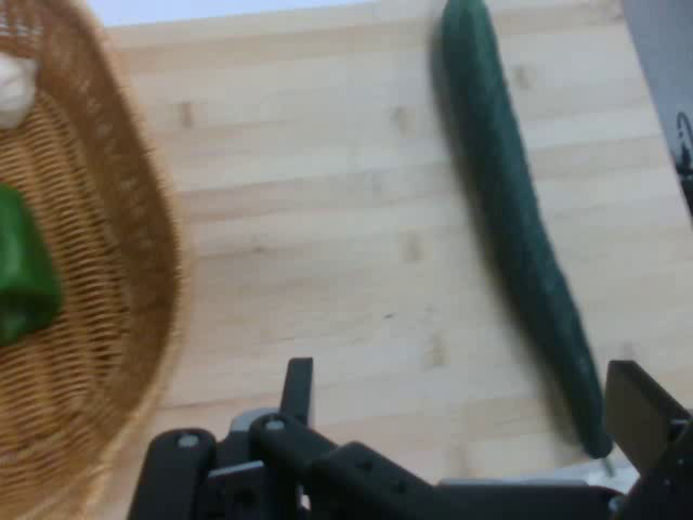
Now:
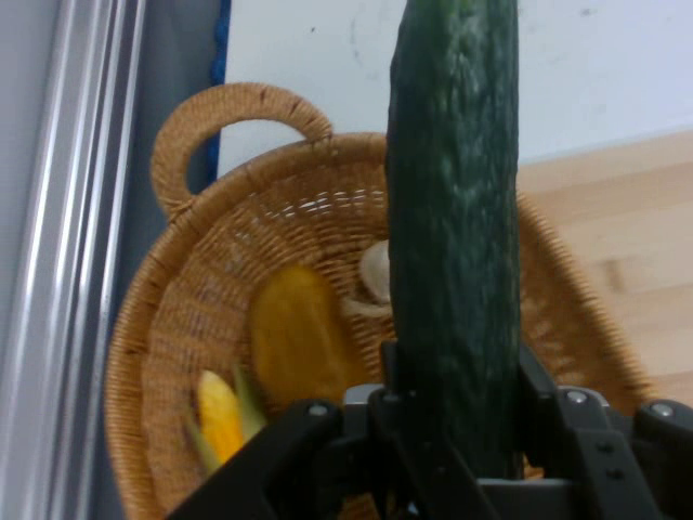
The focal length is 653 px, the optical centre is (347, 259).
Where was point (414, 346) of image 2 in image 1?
out of view
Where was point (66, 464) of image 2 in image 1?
out of view
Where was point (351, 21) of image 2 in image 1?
out of view
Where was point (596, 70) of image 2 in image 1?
out of view
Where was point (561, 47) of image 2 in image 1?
out of view
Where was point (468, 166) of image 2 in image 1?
out of view
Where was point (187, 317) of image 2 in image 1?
out of view
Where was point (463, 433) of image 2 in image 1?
out of view
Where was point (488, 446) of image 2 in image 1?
out of view
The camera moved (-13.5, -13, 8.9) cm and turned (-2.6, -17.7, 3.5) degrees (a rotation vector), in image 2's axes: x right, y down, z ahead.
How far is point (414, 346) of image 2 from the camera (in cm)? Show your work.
Same point in image 1: out of view, so can't triangulate
Depth by eye ≈ 15.0 cm
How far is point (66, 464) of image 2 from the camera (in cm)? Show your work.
Same point in image 1: out of view, so can't triangulate
Depth by eye ≈ 44.7 cm
